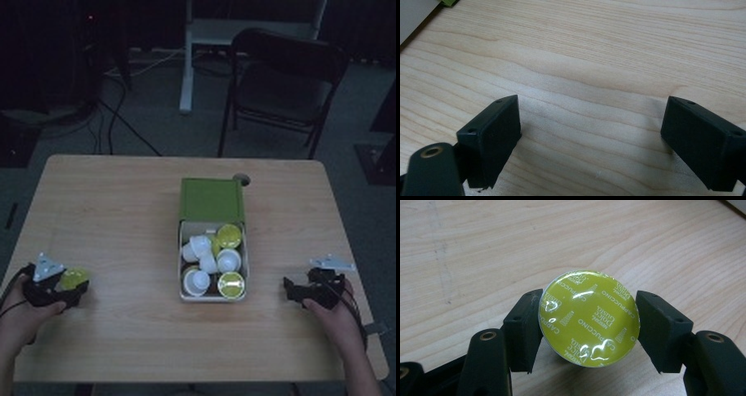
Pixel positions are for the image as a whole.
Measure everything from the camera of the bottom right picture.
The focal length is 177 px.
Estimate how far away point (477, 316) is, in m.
0.138
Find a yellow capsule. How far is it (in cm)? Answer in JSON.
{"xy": [588, 318], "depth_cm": 7.9}
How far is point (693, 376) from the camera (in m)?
0.064
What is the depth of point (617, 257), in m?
0.168
